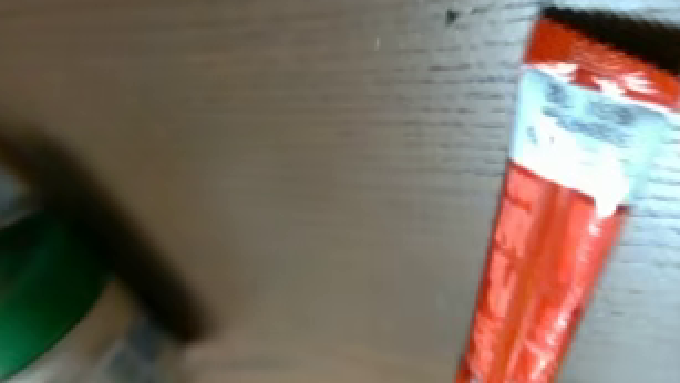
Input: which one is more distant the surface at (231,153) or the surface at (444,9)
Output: The surface at (231,153).
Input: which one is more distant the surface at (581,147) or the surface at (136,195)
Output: The surface at (136,195).
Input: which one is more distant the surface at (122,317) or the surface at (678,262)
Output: The surface at (122,317).
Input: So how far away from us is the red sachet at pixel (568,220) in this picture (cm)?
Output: Around 16.1 cm.
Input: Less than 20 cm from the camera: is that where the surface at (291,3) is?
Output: Yes.
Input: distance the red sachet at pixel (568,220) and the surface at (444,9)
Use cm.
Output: Around 5.5 cm.
